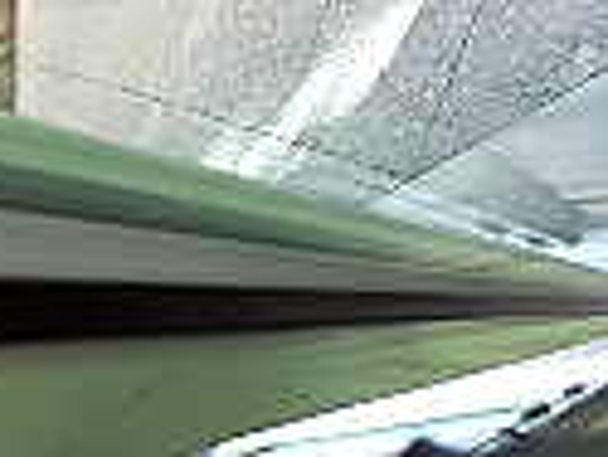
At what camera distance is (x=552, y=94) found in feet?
2.971

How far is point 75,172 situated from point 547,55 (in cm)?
100.6

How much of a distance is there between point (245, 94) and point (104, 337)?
4.637ft

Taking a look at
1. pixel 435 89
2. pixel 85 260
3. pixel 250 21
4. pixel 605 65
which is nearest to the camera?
pixel 85 260

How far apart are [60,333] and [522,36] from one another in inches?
41.50

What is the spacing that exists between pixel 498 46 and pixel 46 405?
106.7 cm

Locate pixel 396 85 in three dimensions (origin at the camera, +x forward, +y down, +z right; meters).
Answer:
(1.109, -0.361, 0.231)

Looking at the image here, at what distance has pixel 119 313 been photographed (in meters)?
0.141

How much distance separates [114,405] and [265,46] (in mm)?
1406

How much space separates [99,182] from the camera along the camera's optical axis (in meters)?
0.156

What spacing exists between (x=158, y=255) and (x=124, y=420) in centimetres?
5.4

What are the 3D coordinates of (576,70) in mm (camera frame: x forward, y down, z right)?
(878, -313, 537)

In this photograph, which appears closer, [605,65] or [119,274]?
[119,274]

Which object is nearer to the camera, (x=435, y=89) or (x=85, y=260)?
(x=85, y=260)

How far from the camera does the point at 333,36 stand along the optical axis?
123.1cm

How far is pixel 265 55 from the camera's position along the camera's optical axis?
1.390 m

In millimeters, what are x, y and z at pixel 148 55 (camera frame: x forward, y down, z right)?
(1775, -704, -633)

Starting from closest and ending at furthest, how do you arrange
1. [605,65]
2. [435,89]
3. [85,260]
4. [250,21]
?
[85,260], [605,65], [435,89], [250,21]

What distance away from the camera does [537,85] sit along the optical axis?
3.026 ft

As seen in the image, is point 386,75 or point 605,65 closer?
point 605,65

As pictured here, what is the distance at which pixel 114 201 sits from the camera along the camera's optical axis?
157mm

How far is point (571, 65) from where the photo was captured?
88.2 cm

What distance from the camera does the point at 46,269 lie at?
0.416 ft
